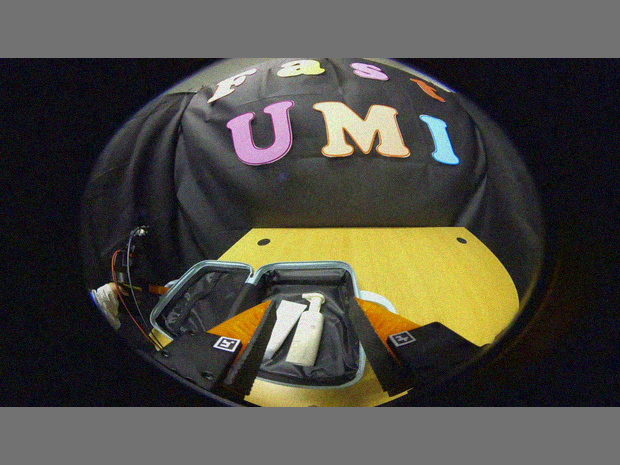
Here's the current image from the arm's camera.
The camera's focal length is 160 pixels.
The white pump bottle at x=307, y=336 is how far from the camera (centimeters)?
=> 22.3
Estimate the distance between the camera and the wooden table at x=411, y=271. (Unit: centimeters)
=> 40.2
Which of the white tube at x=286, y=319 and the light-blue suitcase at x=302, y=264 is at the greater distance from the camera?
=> light-blue suitcase
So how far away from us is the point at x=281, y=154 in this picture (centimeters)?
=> 54.1
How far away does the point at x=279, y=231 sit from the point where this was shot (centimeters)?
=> 74.4
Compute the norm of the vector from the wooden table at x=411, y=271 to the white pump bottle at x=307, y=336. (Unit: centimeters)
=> 37.9
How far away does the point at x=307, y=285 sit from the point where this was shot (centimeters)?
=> 38.5
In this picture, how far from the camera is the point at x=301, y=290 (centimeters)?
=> 37.1
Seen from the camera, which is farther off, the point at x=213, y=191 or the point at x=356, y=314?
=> point at x=213, y=191
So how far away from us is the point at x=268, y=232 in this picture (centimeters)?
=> 74.9
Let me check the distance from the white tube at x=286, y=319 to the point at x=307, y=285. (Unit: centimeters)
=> 12.7
